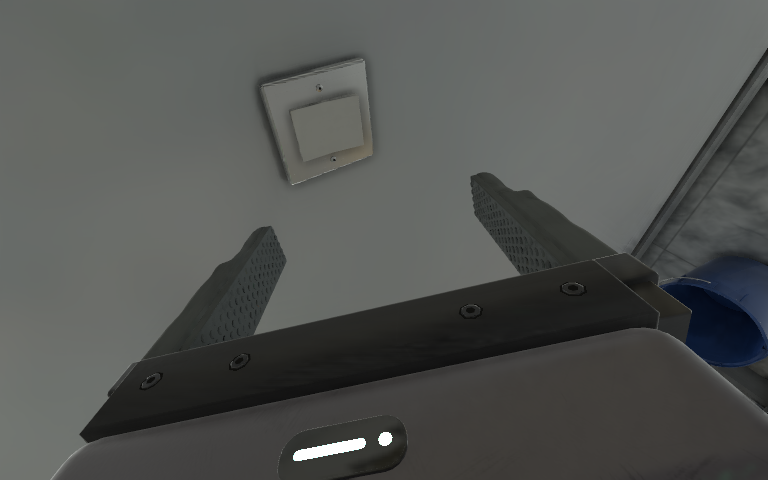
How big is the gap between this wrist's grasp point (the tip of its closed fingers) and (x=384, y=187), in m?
0.19

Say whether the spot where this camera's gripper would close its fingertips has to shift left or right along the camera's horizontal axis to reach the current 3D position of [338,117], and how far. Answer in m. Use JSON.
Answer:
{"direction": "left", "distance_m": 0.031}

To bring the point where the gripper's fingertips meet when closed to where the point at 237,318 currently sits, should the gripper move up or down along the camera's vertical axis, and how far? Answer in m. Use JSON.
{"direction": "down", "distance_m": 0.042}

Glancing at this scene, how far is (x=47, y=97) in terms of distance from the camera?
18.7cm

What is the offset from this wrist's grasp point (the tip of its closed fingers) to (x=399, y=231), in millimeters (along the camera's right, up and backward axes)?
(25, 0, -240)

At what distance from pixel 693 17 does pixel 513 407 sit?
0.75 metres

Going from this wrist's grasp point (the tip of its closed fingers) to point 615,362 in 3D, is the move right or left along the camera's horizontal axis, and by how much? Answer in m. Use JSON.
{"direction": "right", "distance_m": 0.040}

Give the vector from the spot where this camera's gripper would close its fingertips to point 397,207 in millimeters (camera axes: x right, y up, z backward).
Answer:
(22, 28, -211)

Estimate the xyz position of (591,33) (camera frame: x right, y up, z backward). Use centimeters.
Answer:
(25.3, 25.2, -40.4)

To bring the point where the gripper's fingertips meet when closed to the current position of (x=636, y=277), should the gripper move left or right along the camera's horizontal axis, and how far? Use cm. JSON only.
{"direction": "right", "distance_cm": 6.5}

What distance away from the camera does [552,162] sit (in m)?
0.53

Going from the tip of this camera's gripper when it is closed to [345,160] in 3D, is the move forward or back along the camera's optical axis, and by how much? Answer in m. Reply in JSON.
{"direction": "forward", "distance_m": 0.121}

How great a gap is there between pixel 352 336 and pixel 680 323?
0.07 meters

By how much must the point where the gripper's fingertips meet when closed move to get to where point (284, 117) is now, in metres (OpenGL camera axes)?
(-0.071, 0.083, -0.068)

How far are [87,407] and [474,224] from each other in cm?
50.6

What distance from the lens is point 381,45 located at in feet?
0.89

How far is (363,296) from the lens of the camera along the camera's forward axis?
1.527 feet

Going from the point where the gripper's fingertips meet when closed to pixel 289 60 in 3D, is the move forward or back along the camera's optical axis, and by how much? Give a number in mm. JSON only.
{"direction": "forward", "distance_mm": 57}

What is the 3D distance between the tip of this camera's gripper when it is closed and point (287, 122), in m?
0.13

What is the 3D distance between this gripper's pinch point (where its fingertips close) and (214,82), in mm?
151
